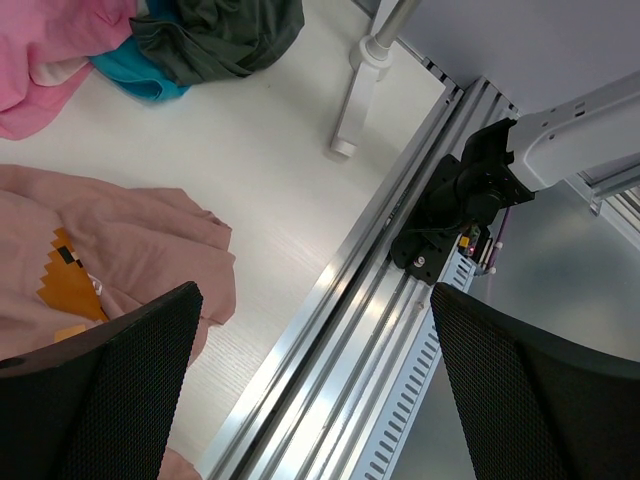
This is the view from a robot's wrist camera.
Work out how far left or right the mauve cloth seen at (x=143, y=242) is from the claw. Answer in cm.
14.5 centimeters left, approximately.

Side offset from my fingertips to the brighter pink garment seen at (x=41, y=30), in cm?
Estimate: 23.7 centimeters left.

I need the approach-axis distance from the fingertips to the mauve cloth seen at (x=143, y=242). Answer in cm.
About 12.5 centimeters, forward only.

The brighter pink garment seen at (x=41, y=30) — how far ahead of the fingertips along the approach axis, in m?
0.266 meters in the pointing direction.

